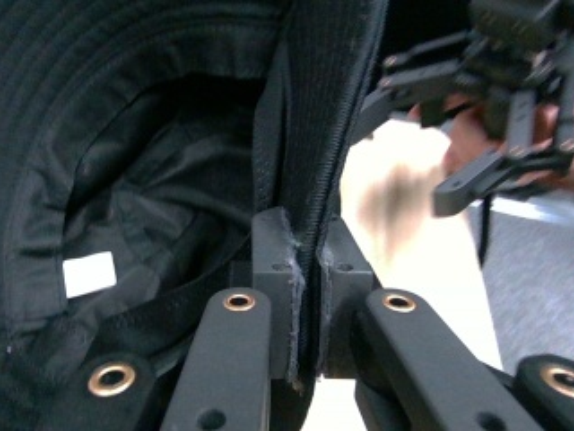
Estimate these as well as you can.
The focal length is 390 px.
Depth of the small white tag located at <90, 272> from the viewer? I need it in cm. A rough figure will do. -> About 24 centimetres.
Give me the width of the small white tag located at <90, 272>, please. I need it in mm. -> Approximately 29 millimetres.
